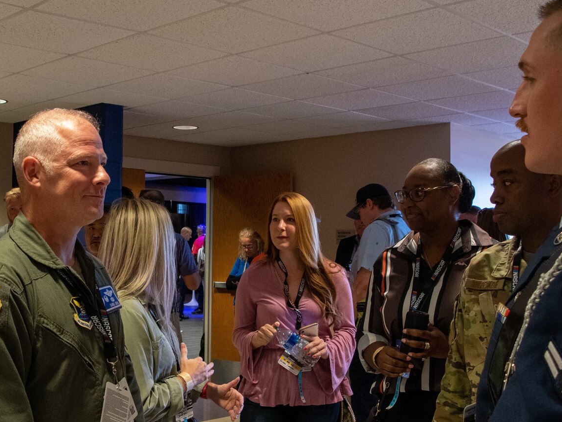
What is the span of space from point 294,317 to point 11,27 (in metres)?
2.21

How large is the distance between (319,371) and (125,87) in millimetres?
3186

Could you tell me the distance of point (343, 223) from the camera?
769 centimetres

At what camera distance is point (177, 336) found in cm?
239

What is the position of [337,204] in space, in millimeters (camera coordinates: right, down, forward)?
(616, -72, 7745)

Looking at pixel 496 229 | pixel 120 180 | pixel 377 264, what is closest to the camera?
pixel 377 264

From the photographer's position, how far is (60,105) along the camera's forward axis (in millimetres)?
5907

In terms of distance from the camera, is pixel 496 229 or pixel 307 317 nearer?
pixel 307 317

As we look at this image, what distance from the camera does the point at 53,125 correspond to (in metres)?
1.55

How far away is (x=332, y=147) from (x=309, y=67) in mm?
3241

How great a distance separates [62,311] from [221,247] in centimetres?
730

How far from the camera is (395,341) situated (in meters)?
2.42

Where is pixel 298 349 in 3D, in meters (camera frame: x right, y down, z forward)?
(0.07, 0.57, 2.81)

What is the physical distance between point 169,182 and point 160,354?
12340mm

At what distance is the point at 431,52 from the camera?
14.2 ft

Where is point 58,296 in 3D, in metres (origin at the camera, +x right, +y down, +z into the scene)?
(-0.48, 0.19, 1.43)

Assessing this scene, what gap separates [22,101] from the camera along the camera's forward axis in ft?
18.6

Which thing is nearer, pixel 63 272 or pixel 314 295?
pixel 63 272

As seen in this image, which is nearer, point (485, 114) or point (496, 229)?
point (496, 229)

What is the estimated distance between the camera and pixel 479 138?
7.40 m

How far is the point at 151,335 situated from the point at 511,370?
52.3 inches

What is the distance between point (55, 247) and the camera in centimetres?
156

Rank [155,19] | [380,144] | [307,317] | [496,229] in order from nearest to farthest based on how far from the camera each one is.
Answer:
[307,317] < [155,19] < [496,229] < [380,144]
